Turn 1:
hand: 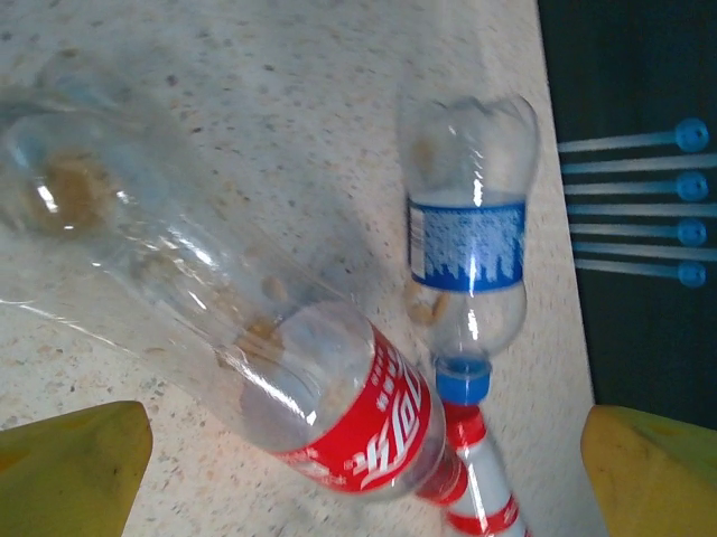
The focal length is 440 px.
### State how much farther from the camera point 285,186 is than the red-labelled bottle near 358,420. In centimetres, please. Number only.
4.1

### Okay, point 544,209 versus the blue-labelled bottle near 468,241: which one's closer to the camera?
blue-labelled bottle near 468,241

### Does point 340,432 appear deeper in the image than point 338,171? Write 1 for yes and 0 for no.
0

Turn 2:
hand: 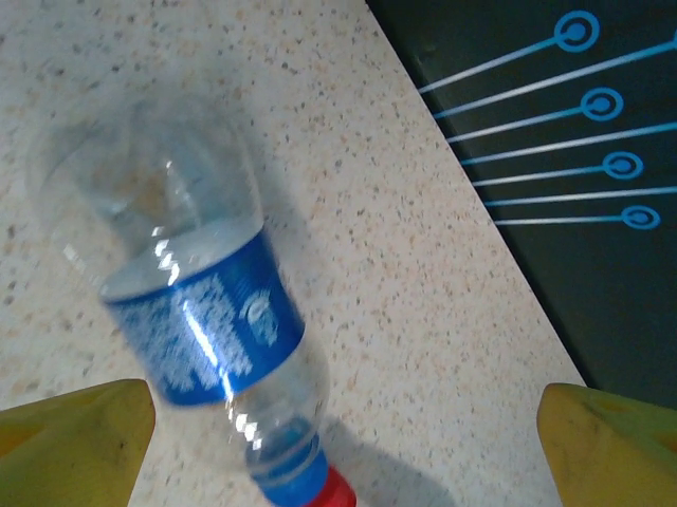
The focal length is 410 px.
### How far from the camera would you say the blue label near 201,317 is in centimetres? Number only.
11.7

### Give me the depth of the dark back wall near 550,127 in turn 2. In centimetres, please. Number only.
21.1

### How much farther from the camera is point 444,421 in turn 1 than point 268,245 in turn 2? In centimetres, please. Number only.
4.8

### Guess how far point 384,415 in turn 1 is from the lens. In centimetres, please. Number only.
15.1

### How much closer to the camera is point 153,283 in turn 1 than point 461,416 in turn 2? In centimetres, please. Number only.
12.5

